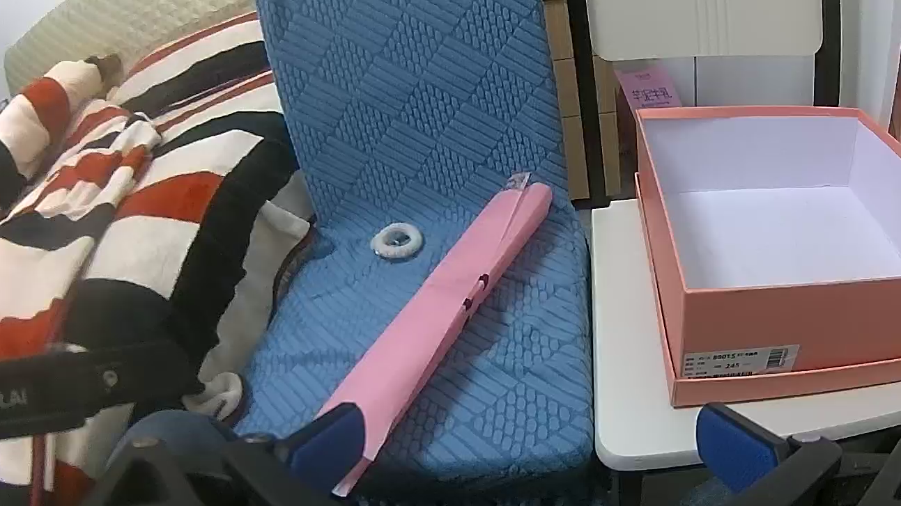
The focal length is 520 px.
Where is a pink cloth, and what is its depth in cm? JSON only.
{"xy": [393, 370], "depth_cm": 41.3}
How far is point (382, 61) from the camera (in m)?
0.557
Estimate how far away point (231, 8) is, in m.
1.231
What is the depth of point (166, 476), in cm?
6.1
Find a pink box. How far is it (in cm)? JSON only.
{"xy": [811, 260], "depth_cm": 48.9}
